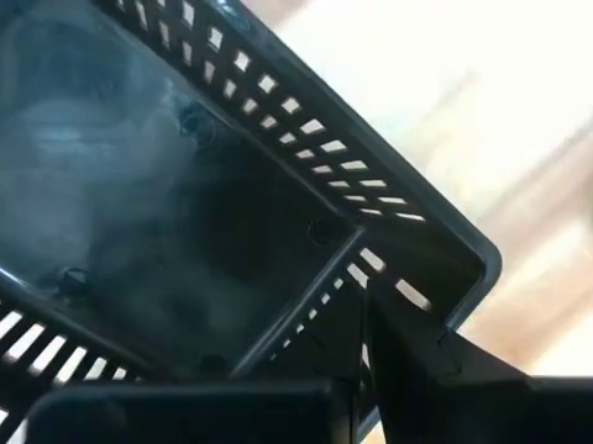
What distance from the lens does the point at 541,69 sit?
0.146m

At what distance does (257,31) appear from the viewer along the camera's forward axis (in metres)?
0.084

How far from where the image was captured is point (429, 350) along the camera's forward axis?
0.211 ft

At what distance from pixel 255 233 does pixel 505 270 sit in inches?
4.20

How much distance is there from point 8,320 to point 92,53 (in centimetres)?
8.4

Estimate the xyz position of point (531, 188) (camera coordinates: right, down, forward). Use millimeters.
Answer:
(96, -14, 156)

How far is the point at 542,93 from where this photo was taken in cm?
14.8

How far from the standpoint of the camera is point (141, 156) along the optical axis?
13.0 cm

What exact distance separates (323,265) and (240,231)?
32 mm

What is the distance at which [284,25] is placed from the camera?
129mm

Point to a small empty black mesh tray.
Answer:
(179, 209)

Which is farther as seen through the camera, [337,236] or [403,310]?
[337,236]

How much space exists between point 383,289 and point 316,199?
5.2 cm

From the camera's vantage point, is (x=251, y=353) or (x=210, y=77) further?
(x=251, y=353)

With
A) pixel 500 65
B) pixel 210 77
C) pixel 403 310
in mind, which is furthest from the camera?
pixel 500 65

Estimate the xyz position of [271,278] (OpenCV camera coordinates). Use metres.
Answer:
(-0.009, 0.020, 0.143)

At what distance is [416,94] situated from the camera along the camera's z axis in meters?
0.140

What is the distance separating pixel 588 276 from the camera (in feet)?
0.557
